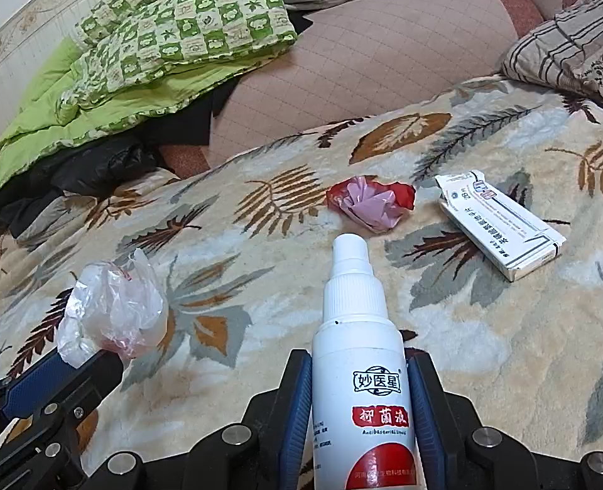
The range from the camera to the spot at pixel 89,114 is 60.7 cm.
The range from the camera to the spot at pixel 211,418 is 22.1 cm.
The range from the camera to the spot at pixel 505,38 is 56.3 cm.
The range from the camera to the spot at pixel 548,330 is 18.6 cm.
